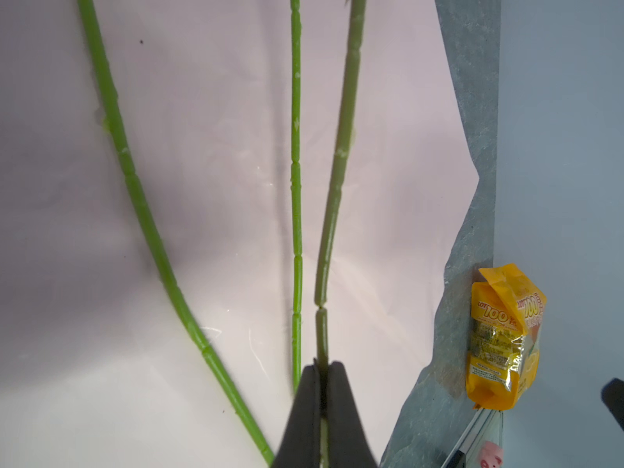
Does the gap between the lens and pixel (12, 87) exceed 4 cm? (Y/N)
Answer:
Y.
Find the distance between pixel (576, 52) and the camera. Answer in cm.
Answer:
36.8 cm.
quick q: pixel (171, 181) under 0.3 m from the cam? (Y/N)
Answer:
Y.
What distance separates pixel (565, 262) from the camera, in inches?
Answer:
15.8 in.
